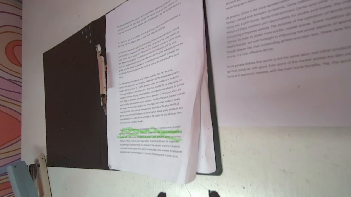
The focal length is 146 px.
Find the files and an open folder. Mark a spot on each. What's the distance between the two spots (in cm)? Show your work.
Files: at (152, 88), depth: about 26.0 cm
Open folder: at (74, 99), depth: about 36.1 cm
Difference across the image: about 21.4 cm
Depth difference = 36.1 - 26.0 = 10.1 cm
Straight-line distance = sqrt(difference across the image^2 + depth difference^2) = sqrt(21.4^2 + 10.1^2) = 23.7 cm
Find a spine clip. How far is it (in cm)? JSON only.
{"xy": [102, 77], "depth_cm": 28.6}
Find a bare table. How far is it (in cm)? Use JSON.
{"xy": [279, 178], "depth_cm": 17.4}
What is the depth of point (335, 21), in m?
0.154
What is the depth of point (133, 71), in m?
0.280
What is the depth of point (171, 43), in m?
0.243
